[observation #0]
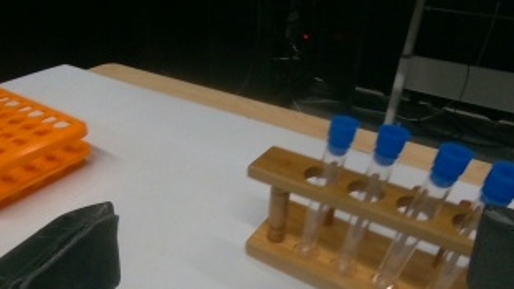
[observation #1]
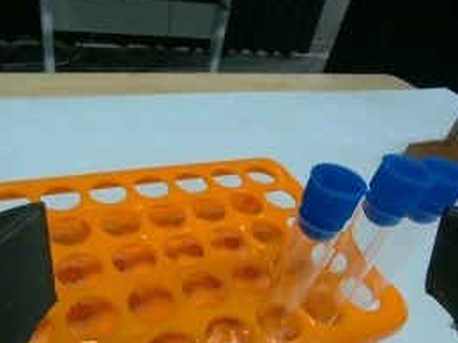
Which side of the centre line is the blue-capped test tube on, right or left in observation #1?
right
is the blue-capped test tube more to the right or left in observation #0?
right
